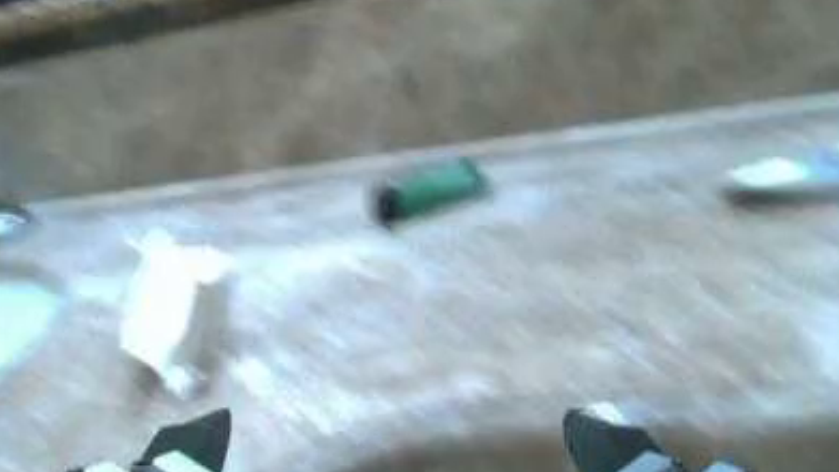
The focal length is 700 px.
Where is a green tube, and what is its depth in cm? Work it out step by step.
Location: (434, 189)
Opposite edges: (373, 209), (481, 173)
Span in the image = √((481 - 373)² + (209 - 173)²) = 114 px
Real span ≈ 9.8 cm
Distance from the camera = focal length · real span / span in the image = 700 · 9.8 / 114 = 60.2 cm
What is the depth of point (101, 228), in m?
0.710
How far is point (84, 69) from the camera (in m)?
0.776
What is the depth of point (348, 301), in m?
0.486
